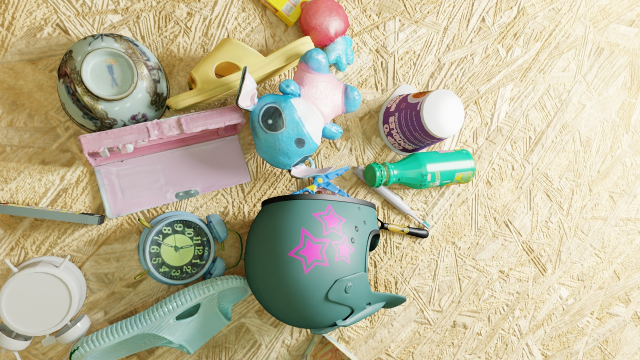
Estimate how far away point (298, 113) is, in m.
0.667
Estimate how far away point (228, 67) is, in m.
0.688
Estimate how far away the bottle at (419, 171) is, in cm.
83.7
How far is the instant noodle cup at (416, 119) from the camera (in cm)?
81.8
